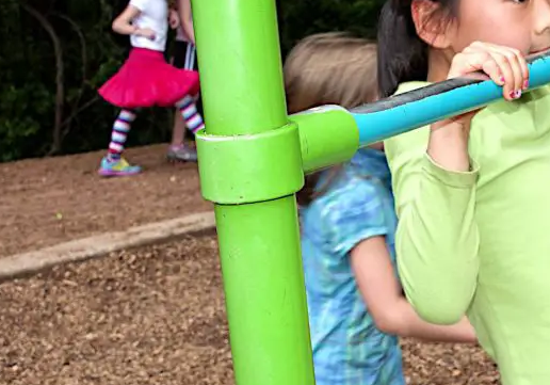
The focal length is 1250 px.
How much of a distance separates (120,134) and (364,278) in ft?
15.0

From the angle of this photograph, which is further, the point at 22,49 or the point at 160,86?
the point at 22,49

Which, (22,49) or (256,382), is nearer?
(256,382)

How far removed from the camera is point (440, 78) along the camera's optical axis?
1533mm

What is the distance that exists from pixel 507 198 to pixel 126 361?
226cm

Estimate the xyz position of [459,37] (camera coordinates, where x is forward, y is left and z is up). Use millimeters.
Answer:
(1457, -216, 181)

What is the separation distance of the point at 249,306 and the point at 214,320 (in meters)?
2.97

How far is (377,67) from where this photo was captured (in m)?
1.75

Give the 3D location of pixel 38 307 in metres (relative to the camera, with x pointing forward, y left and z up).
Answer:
(4.00, 0.75, -0.37)

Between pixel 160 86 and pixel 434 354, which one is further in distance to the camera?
pixel 160 86

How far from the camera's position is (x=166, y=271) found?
4293 millimetres

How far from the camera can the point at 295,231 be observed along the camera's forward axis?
0.87 m

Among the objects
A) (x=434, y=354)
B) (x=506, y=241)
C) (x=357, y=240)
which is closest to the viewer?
(x=506, y=241)

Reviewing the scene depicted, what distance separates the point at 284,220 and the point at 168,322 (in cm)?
301

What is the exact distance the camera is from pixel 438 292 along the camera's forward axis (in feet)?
4.23

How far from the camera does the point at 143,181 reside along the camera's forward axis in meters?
6.07

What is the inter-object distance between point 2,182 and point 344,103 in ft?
15.5

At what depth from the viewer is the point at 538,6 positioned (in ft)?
4.69

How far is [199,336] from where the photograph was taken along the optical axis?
368cm

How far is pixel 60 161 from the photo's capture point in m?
6.95

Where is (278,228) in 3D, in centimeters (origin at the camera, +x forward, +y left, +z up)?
(85, 0, -2)

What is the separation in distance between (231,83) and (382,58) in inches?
33.7

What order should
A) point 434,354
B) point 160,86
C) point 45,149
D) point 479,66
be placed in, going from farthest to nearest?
point 45,149 > point 160,86 > point 434,354 > point 479,66
